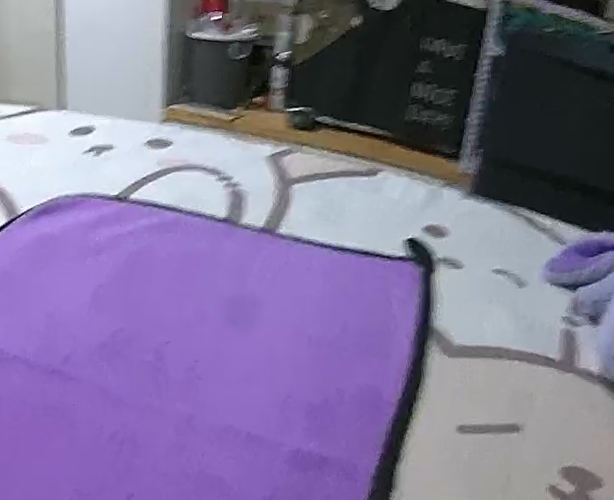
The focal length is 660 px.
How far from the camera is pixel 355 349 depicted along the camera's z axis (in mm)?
355

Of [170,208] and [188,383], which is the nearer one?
[188,383]

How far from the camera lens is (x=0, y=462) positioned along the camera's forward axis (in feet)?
0.824

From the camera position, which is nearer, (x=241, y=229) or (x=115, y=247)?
(x=115, y=247)

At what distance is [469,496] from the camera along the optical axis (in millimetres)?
278

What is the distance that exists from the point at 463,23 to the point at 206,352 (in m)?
1.840

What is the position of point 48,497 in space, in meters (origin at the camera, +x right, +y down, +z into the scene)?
(-0.107, 0.099, 0.240)

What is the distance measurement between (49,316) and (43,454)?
0.340 feet

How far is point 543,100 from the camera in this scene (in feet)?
3.517

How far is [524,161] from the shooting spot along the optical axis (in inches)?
44.62

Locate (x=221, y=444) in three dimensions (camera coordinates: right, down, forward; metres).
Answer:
(-0.038, 0.086, 0.282)

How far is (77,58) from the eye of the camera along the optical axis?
2254 millimetres

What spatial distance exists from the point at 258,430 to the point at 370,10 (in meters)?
1.932

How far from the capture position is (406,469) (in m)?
0.287

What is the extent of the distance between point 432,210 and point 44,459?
0.375 meters

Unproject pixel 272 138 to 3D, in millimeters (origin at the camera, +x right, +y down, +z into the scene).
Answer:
(-109, -373, 2169)

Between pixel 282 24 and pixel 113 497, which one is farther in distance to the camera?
pixel 282 24

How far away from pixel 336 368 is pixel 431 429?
0.060 metres

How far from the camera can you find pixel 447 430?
0.313 metres

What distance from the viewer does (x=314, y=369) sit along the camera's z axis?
13.23 inches

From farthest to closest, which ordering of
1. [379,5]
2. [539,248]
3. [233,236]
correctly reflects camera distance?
[379,5]
[539,248]
[233,236]

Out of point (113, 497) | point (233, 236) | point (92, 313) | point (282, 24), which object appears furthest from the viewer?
point (282, 24)

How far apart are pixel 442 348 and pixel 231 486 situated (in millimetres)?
164
